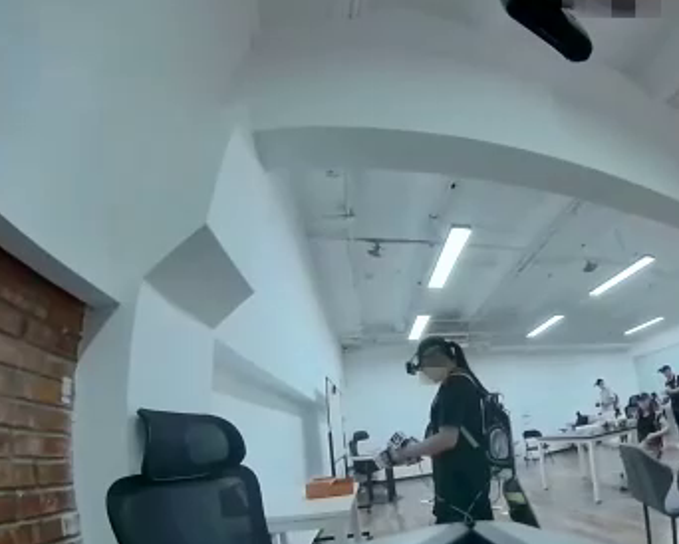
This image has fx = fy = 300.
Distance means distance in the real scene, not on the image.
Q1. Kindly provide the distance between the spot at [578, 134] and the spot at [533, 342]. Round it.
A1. around 3.5 m

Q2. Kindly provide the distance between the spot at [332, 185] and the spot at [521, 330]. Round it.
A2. around 3.2 m

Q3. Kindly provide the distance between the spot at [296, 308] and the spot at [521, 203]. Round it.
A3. around 2.2 m

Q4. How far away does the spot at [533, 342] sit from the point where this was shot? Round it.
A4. around 3.7 m

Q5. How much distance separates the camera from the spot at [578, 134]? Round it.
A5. around 1.2 m

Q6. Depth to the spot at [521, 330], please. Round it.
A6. around 3.8 m

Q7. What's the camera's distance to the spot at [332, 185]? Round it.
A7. around 2.7 m

